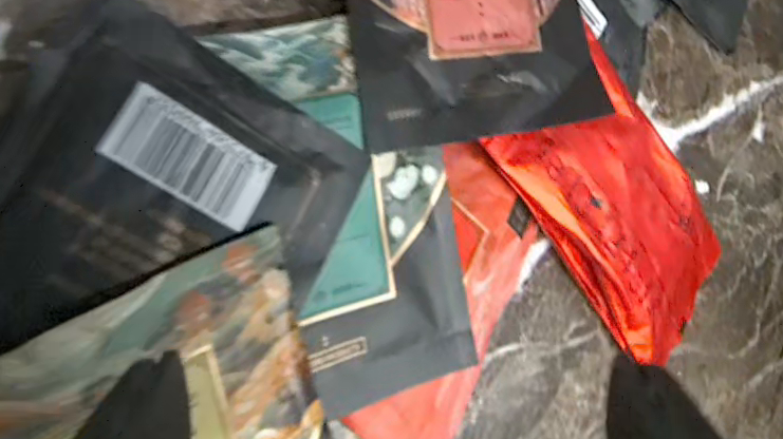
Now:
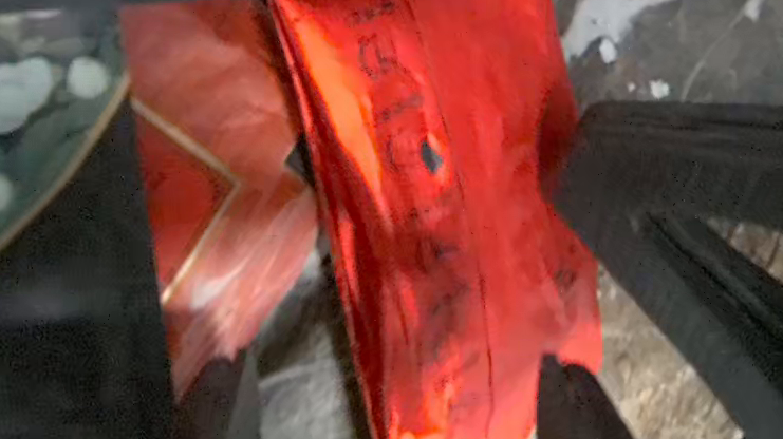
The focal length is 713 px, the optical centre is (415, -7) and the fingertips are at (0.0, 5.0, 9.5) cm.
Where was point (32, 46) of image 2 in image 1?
[410, 160]
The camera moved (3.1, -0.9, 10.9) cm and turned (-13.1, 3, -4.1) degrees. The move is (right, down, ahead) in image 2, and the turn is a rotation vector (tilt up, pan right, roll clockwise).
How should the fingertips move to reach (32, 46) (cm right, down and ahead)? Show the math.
Match in image 1: (410, 160)
Lens distortion: small
Corrected for the turn = (410, 160) rotated by (13.1, -3, 4.1) degrees = (367, -8)
Parallax in x = 367 - 32 = 335 px
Pixels from centre = 367 - 415 = -48 px
Depth = (focal length × move right - pixels from centre × move ahead) / parallax = (713 × 3.1 - (-48) × 10.9) / 335 = (2210.3 - (-523.2)) / 335 = 2733.5 / 335 = 8.2 cm
Right of the camera = (x - centre x) × depth / focal length = (32 - 415) × 8.2 / 713 = -4.4 cm
Down from the camera = (y - centre y) × depth / focal length = (46 - (-7)) × 8.2 / 713 = 0.6 cm
Offset = (right, down, depth) - fingertips = (-4.4, 0.6, 8.2) - (0.0, 5.0, 9.5) = (-4.4, -4.4, -1.3) cm
Between the fingers? no
